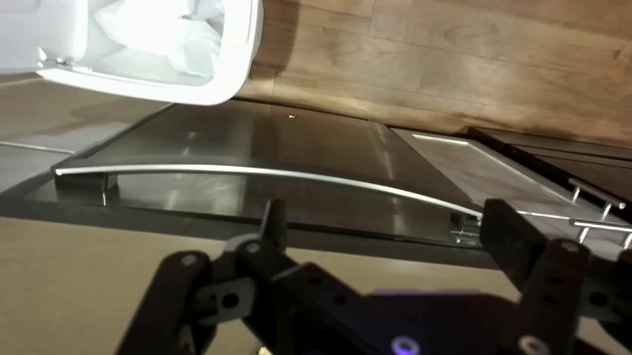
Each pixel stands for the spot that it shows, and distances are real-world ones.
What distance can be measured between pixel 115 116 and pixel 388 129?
70.7 centimetres

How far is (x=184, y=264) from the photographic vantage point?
0.339 feet

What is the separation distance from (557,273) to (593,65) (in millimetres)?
1530

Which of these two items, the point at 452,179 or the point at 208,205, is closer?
the point at 208,205

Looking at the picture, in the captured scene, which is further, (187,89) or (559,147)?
(559,147)

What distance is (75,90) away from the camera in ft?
2.80

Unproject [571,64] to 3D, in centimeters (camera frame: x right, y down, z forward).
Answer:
(87.4, -39.5, 125.4)

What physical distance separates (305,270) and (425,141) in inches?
39.70

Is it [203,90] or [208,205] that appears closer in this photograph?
[208,205]

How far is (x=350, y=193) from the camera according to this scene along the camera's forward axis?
19.96 inches

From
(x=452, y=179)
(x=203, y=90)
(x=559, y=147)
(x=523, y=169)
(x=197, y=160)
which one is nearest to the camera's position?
(x=197, y=160)

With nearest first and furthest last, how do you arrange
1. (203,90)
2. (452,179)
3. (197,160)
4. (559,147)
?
(197,160) → (203,90) → (452,179) → (559,147)

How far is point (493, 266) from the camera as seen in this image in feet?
1.28

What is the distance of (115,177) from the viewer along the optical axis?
0.43 metres

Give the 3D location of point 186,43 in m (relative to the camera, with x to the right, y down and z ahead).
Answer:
(-0.283, -0.291, 0.781)

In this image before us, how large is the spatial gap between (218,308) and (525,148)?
1104 mm

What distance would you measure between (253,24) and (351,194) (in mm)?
318

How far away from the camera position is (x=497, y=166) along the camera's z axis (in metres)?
0.90

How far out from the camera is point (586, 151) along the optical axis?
116.2 centimetres

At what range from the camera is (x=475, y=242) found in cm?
44.3

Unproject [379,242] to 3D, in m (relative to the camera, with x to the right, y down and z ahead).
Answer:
(0.068, 0.071, 0.400)

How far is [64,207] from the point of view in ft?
1.19

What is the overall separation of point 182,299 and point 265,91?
1136mm
